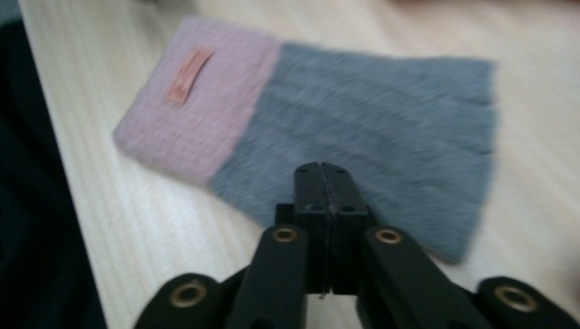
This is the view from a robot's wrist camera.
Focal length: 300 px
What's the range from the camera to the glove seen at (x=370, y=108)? About 13.1 cm
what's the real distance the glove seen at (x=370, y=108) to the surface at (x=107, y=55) About 14.6 cm
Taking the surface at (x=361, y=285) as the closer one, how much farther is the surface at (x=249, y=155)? About 5.1 cm
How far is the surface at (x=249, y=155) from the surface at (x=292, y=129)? About 2.1 cm
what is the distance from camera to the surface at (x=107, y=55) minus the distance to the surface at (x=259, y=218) About 4.6 cm
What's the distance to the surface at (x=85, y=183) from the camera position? About 13.9 cm
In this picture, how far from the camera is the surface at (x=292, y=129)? About 12.7 cm
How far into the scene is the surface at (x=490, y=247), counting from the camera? About 11.9 cm
